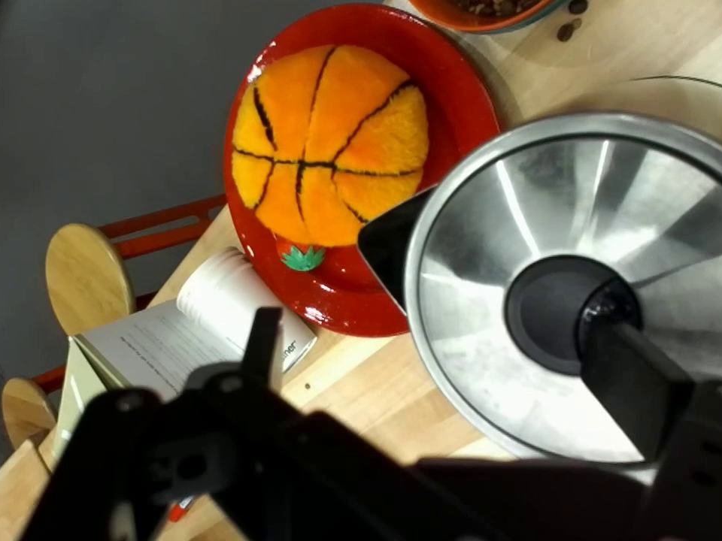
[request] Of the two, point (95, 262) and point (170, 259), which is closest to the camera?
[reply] point (95, 262)
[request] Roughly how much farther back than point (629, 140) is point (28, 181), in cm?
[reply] 249.4 cm
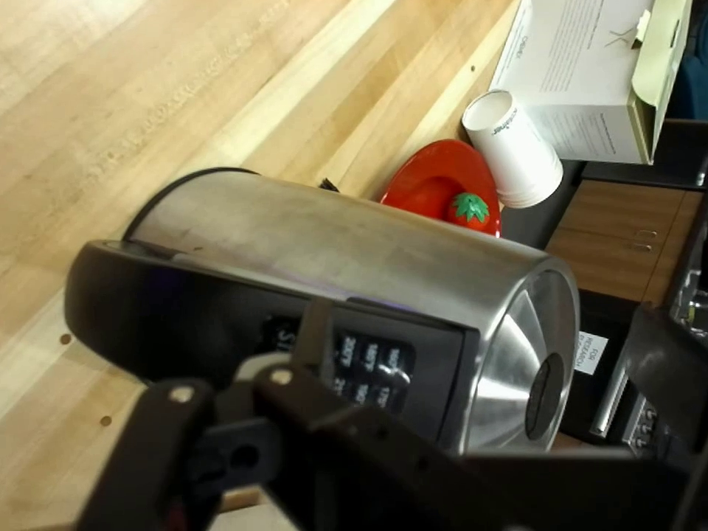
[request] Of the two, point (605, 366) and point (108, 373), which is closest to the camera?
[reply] point (108, 373)
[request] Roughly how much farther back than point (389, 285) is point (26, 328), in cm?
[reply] 7.7 cm
